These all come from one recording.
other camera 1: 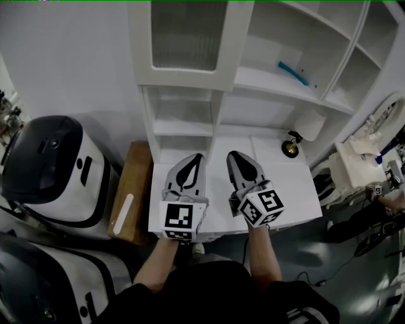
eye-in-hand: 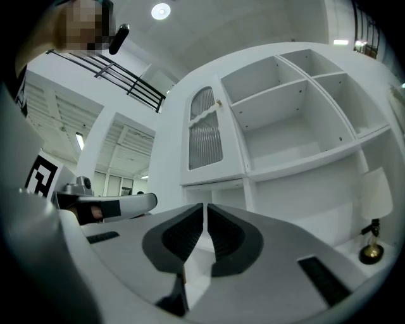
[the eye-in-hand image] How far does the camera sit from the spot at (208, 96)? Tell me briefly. About 49.2 centimeters.
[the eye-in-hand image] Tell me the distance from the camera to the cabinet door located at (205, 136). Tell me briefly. Looks like 42.3 centimeters.
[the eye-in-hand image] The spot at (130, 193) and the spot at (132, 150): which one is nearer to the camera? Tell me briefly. Should be the spot at (132, 150).
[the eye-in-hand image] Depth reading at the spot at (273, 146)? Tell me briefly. I'd estimate 44.3 centimeters.
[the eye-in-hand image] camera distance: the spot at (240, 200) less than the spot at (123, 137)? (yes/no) Yes.
